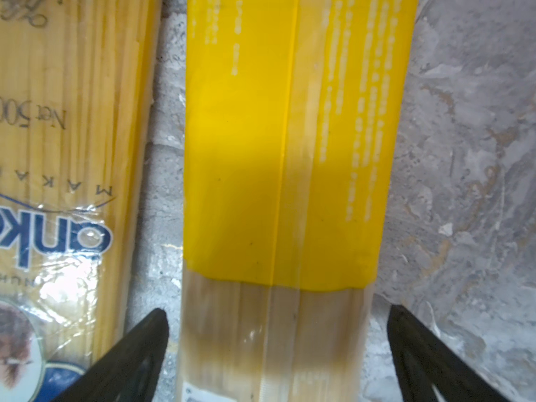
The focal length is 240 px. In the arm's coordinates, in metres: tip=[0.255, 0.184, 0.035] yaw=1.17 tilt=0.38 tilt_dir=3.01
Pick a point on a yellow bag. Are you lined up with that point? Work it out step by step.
Yellow bag: pixel (282, 142)
Spot straight below the gripper: (276, 289)
Error right in the picture ≈ 0.004 m
Error up in the picture ≈ 0.064 m
Picture right, in the arm's axes = (cos(yaw), sin(yaw)) = (cos(1.17), sin(1.17)) = (0.390, 0.921)
Picture up, in the arm's axes = (-sin(yaw), cos(yaw)) = (-0.921, 0.390)
Move = error right · picture right + error up · picture up = 0.004 · (0.390, 0.921) + 0.064 · (-0.921, 0.390) = (-0.057, 0.029) m
Goal = tip + move = (0.255, 0.184) + (-0.057, 0.029) = (0.198, 0.213) m
Length of the move = √((-0.057)² + 0.029²) = 0.064 m
Lined up (within 0.02 m)? 0.064 ≥ 0.02, so no
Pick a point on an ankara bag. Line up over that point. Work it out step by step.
Ankara bag: pixel (43, 124)
Spot straight below the gripper: (276, 289)
Error right in the picture ≈ -0.089 m
Error up in the picture ≈ 0.072 m
Picture right, in the arm's axes = (cos(yaw), sin(yaw)) = (cos(1.17), sin(1.17)) = (0.390, 0.921)
Picture up, in the arm's axes = (-sin(yaw), cos(yaw)) = (-0.921, 0.390)
Move = error right · picture right + error up · picture up = -0.089 · (0.390, 0.921) + 0.072 · (-0.921, 0.390) = (-0.101, -0.054) m
Goal = tip + move = (0.255, 0.184) + (-0.101, -0.054) = (0.154, 0.130) m
Length of the move = √((-0.101)² + (-0.054)²) = 0.115 m
Lined up already (within 0.02 m)? 0.115 ≥ 0.02, so no
